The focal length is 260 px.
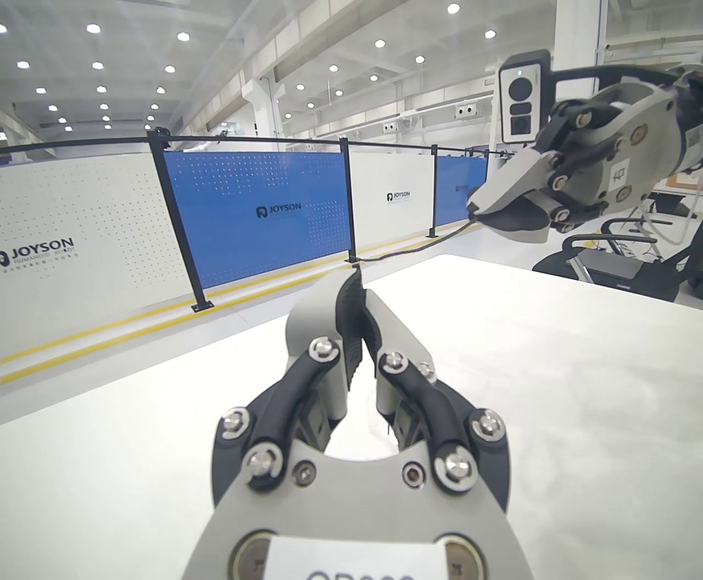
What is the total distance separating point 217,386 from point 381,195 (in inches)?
108.10

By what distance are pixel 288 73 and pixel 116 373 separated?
5853 millimetres

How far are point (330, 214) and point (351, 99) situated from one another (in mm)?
4619

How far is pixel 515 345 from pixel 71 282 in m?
2.174

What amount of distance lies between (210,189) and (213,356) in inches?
70.88

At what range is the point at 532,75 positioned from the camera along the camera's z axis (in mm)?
197

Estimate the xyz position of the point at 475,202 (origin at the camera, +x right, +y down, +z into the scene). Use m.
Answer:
(0.079, -0.058, 0.175)

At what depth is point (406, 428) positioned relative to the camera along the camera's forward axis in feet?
0.275

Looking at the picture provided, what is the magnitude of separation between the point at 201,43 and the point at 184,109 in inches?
75.89

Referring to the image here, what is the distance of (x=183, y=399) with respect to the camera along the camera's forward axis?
1.043ft

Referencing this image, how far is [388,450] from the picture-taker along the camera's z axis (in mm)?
243

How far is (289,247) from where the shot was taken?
230.7 centimetres

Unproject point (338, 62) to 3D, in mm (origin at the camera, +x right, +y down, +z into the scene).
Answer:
(-390, -4419, 4920)

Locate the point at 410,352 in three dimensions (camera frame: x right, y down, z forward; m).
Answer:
(0.019, 0.023, 0.095)

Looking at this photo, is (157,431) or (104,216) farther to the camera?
(104,216)

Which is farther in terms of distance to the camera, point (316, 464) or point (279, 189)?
point (279, 189)

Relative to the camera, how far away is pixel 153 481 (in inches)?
8.74

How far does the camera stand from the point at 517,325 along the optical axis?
425 millimetres

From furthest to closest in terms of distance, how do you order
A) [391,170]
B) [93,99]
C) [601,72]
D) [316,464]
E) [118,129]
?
[118,129] → [93,99] → [391,170] → [601,72] → [316,464]

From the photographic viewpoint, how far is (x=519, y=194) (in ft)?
0.534

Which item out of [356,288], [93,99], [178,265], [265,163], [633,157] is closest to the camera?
[356,288]

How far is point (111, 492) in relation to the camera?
21.1 centimetres

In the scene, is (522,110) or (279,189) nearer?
(522,110)
